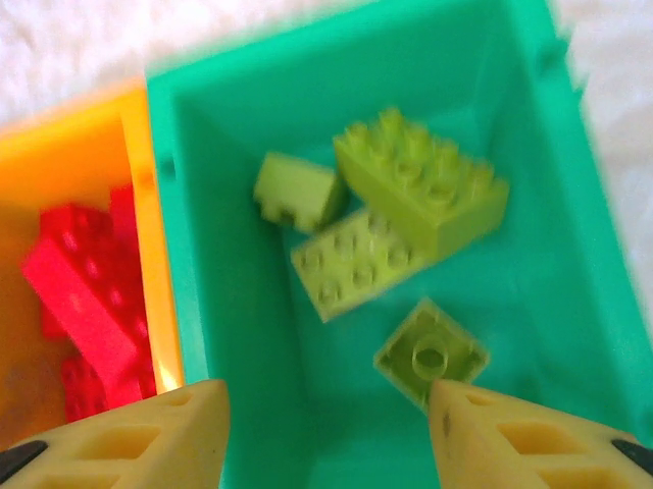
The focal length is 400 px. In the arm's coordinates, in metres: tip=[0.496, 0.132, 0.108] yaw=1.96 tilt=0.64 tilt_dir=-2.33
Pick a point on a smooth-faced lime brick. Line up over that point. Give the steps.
Smooth-faced lime brick: at (302, 194)
Going straight down, the gripper lands at: (375, 361)
Error right in the image: about -0.026 m
Error up in the image: about 0.065 m
Image right, in the arm's axes = (cos(yaw), sin(yaw)) = (cos(1.96), sin(1.96)) = (-0.379, 0.925)
Image up, in the arm's axes = (-sin(yaw), cos(yaw)) = (-0.925, -0.379)
Move = error right * image right + error up * image up = -0.026 * (-0.379, 0.925) + 0.065 * (-0.925, -0.379) = (-0.050, -0.049) m
Goal = tip + move = (0.496, 0.132) + (-0.050, -0.049) = (0.446, 0.083) m
Distance to move = sqrt((-0.050)^2 + (-0.049)^2) = 0.070 m
Lined up already (within 0.02 m)? 0.070 >= 0.02, so no
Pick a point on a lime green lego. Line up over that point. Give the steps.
Lime green lego: at (430, 348)
Going straight down, the gripper lands at: (375, 361)
Error right in the image: about 0.020 m
Error up in the image: about 0.004 m
Image right, in the arm's axes = (cos(yaw), sin(yaw)) = (cos(1.96), sin(1.96)) = (-0.379, 0.925)
Image up, in the arm's axes = (-sin(yaw), cos(yaw)) = (-0.925, -0.379)
Move = error right * image right + error up * image up = 0.020 * (-0.379, 0.925) + 0.004 * (-0.925, -0.379) = (-0.011, 0.017) m
Goal = tip + move = (0.496, 0.132) + (-0.011, 0.017) = (0.485, 0.149) m
Distance to move = sqrt((-0.011)^2 + 0.017^2) = 0.02025 m
Lined up already (within 0.02 m)? 0.02025 >= 0.02, so no
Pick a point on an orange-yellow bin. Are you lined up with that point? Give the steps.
Orange-yellow bin: at (89, 148)
Going straight down, the gripper lands at: (375, 361)
Error right in the image: about -0.101 m
Error up in the image: about 0.080 m
Image right, in the arm's axes = (cos(yaw), sin(yaw)) = (cos(1.96), sin(1.96)) = (-0.379, 0.925)
Image up, in the arm's axes = (-sin(yaw), cos(yaw)) = (-0.925, -0.379)
Move = error right * image right + error up * image up = -0.101 * (-0.379, 0.925) + 0.080 * (-0.925, -0.379) = (-0.036, -0.124) m
Goal = tip + move = (0.496, 0.132) + (-0.036, -0.124) = (0.460, 0.008) m
Distance to move = sqrt((-0.036)^2 + (-0.124)^2) = 0.129 m
Lined up (within 0.02 m)? 0.129 >= 0.02, so no
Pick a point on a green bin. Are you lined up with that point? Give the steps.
Green bin: at (474, 68)
Going straight down, the gripper lands at: (375, 361)
Error right in the image: about 0.040 m
Error up in the image: about 0.105 m
Image right, in the arm's axes = (cos(yaw), sin(yaw)) = (cos(1.96), sin(1.96)) = (-0.379, 0.925)
Image up, in the arm's axes = (-sin(yaw), cos(yaw)) = (-0.925, -0.379)
Move = error right * image right + error up * image up = 0.040 * (-0.379, 0.925) + 0.105 * (-0.925, -0.379) = (-0.112, -0.003) m
Goal = tip + move = (0.496, 0.132) + (-0.112, -0.003) = (0.384, 0.129) m
Distance to move = sqrt((-0.112)^2 + (-0.003)^2) = 0.112 m
Lined up (within 0.02 m)? 0.112 >= 0.02, so no
